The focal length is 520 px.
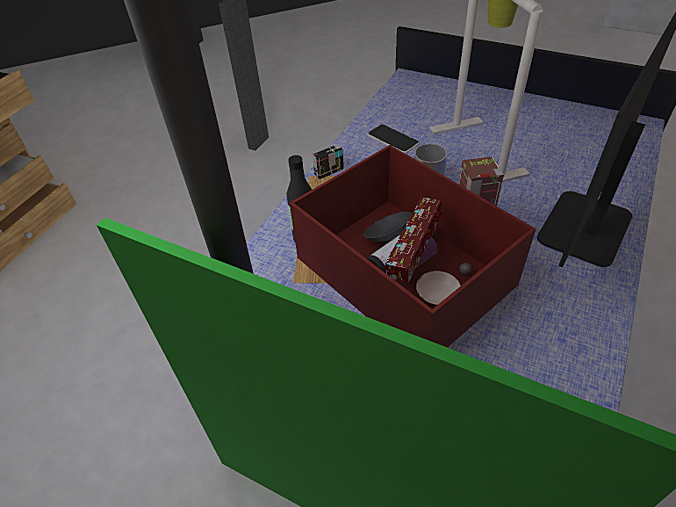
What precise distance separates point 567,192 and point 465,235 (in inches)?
13.81

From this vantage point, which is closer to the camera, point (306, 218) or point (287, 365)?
point (287, 365)

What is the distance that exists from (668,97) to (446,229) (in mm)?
854

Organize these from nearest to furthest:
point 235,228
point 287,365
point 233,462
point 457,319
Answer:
point 235,228 < point 287,365 < point 457,319 < point 233,462

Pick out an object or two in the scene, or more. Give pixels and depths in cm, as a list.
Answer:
- bowl (436, 286): 112.6 cm
- box (413, 240): 102.3 cm

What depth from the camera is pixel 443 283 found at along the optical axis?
3.709 ft

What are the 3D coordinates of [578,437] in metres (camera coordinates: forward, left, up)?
(0.614, -0.286, -0.218)

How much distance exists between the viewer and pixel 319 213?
1.168 metres

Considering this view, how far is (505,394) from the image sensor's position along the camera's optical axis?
625mm

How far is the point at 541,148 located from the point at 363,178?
58.8 centimetres

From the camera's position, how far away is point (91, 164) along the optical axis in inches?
104.15

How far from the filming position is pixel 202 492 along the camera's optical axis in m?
1.496

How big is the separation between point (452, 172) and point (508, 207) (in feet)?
0.629

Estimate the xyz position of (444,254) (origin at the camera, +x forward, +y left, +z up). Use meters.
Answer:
(1.197, -0.247, -0.002)

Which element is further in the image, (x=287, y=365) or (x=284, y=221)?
(x=284, y=221)

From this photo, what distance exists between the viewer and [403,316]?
0.961 meters

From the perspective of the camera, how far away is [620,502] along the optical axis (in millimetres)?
667

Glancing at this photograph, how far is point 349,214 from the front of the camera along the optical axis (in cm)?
125.2
